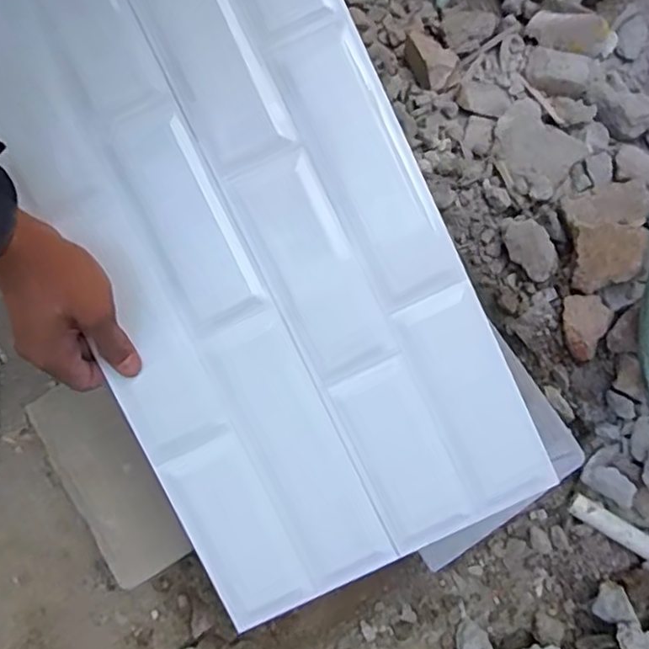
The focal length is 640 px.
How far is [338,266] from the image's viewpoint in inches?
20.23

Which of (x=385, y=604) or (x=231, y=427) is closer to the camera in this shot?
(x=231, y=427)

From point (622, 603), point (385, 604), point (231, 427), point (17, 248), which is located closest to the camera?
point (17, 248)

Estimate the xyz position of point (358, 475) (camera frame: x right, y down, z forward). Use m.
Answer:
(0.030, 0.122, 0.534)

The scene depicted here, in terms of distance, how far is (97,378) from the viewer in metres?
0.531

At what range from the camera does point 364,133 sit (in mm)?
496

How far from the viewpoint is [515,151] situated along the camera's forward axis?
75.7 centimetres

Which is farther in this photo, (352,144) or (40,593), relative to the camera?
(40,593)

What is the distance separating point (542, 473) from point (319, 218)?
0.279 meters

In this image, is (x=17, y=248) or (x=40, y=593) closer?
(x=17, y=248)

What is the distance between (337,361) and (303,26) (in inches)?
10.39

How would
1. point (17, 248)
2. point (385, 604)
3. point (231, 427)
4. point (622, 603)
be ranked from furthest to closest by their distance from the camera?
point (385, 604), point (622, 603), point (231, 427), point (17, 248)

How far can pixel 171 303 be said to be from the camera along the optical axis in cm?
51.8

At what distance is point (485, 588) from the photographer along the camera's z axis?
2.233 feet

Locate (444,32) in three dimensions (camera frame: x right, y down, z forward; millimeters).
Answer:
(160, -384, 813)

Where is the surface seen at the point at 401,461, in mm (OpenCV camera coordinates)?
(66, 112, 532)

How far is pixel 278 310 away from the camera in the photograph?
519mm

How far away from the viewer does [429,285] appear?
510 mm

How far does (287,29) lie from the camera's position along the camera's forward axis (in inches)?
19.13

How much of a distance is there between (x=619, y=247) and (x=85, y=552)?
0.663 meters

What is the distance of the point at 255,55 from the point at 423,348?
26.6cm

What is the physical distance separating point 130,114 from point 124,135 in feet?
0.055

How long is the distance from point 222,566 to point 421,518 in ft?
0.556
